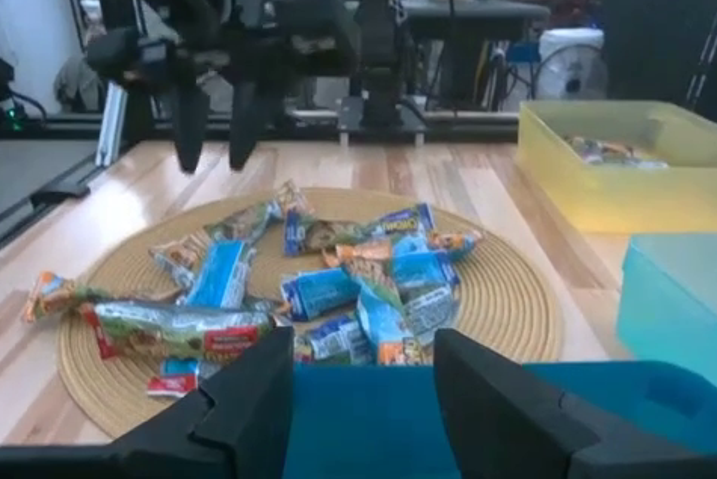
Question: Measure the sideways offset of the blue tray at pixel 372,478 from the jaws. Give it in centimeters.
Answer: right by 1.5

Question: Is the wrapper at pixel 141,327 positioned to the left or right of the gripper in this frame?
Answer: left

Question: How far to go forward till I'm level with the wrapper at pixel 141,327 in centimeters? Digits only.
Answer: 16.2

Question: How far is it, along the gripper's heading, from the fingertips to the blue tray at pixel 372,478 in centimeters? Digits only.
Answer: 8.8

